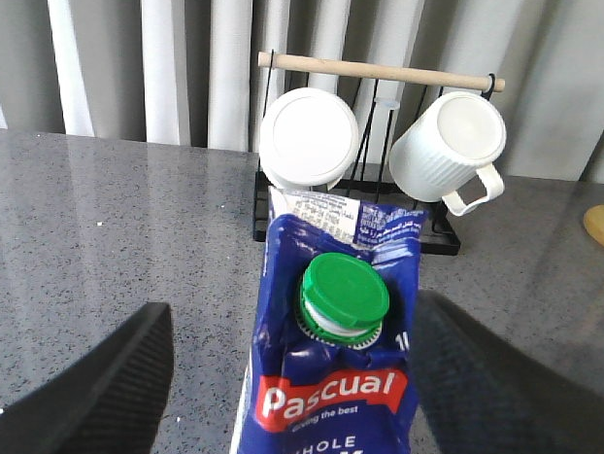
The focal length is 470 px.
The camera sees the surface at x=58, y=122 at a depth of 662 mm.
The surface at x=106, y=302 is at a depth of 400 mm.
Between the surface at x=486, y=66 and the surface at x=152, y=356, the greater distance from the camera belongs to the surface at x=486, y=66.
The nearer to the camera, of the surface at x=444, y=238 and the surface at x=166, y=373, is the surface at x=166, y=373.
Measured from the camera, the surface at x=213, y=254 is 467 mm away.
